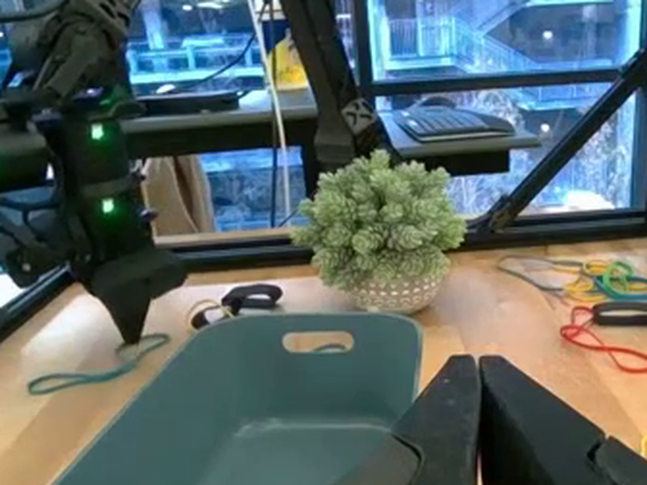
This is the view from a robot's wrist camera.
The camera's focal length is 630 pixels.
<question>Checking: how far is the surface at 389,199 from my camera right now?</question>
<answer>Approx. 53.6 centimeters</answer>
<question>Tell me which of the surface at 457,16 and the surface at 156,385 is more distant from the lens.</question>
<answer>The surface at 457,16</answer>
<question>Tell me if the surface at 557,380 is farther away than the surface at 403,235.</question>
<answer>No</answer>
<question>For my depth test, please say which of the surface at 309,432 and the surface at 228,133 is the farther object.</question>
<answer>The surface at 228,133</answer>
